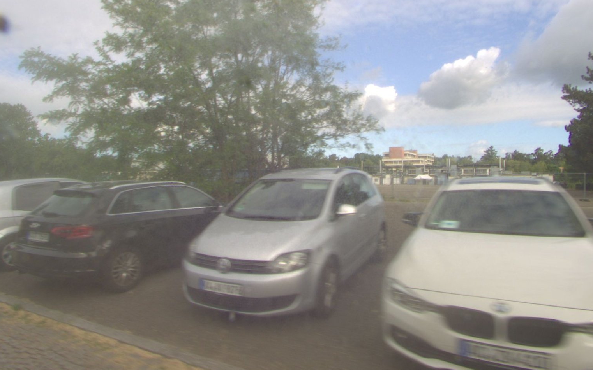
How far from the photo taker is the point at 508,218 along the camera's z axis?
213 inches

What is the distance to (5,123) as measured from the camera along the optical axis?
162 feet

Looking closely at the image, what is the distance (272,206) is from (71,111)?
673cm

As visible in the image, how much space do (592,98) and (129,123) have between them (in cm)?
4271

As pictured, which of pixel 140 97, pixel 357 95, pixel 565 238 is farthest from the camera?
pixel 357 95

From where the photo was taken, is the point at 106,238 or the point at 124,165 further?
the point at 124,165

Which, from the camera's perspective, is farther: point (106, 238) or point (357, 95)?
point (357, 95)

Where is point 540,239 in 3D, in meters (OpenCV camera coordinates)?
(2.16, 0.46, 3.44)

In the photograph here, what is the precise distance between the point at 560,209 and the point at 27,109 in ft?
212

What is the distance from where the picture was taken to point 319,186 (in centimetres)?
520

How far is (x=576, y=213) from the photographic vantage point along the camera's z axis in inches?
148

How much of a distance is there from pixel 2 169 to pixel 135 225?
59856 millimetres

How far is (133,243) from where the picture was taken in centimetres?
549

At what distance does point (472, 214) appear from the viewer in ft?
16.0

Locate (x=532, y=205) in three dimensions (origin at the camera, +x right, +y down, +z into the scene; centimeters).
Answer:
(268, 22, 442)

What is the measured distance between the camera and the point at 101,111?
1008cm

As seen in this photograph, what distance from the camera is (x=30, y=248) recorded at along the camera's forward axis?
4.90m

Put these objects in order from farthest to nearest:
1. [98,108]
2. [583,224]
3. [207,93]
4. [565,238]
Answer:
[207,93] > [98,108] > [583,224] > [565,238]

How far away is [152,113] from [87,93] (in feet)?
7.04

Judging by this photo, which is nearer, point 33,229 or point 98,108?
point 33,229

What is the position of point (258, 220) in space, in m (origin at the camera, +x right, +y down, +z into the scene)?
(-0.45, 0.40, 4.54)

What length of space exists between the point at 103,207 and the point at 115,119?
6285mm

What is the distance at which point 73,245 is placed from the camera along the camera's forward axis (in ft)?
15.4
